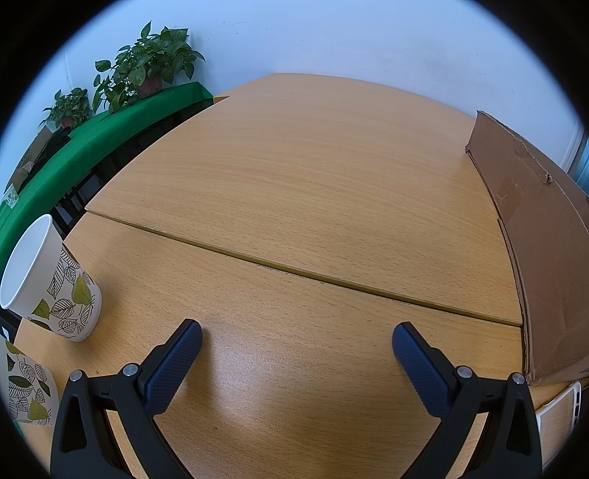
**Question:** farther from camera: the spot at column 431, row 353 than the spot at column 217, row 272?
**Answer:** no

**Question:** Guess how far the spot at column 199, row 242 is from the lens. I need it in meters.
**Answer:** 0.146 m

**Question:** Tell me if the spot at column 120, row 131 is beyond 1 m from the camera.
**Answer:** no

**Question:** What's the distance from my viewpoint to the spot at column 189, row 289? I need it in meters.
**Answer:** 0.124 m

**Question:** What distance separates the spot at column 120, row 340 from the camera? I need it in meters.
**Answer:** 0.101 m

